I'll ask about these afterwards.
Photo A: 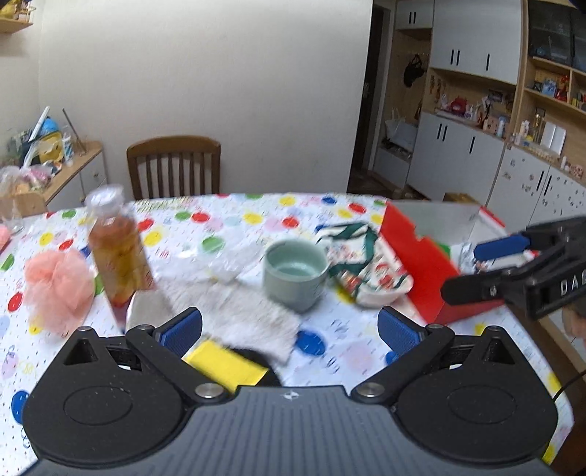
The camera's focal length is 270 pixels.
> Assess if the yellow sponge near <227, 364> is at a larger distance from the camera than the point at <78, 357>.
yes
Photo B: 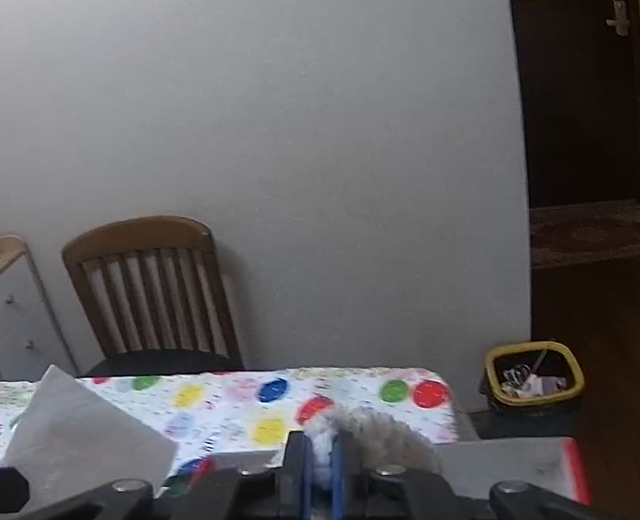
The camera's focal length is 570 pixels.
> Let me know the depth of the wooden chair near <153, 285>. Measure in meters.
It's 1.404 m away.
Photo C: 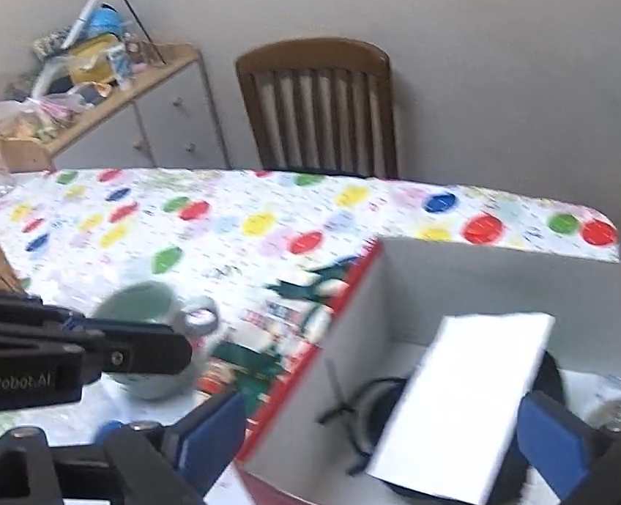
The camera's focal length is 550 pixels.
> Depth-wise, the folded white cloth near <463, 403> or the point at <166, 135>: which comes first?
It's the folded white cloth near <463, 403>.
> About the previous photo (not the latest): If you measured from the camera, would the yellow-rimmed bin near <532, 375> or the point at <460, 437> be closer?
The point at <460, 437>, by the look of it.
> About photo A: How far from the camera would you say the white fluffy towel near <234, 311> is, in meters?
0.340 m.
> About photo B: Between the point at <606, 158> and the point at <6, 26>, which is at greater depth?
The point at <606, 158> is the farther one.
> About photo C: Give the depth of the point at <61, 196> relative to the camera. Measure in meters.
The depth is 0.869 m.
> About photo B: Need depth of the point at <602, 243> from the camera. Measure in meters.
2.456 m or so.
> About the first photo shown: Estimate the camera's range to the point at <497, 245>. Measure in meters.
That's 0.204 m.
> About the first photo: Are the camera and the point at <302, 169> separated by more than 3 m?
no
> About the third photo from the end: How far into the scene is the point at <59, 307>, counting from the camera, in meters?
Approximately 0.268 m.
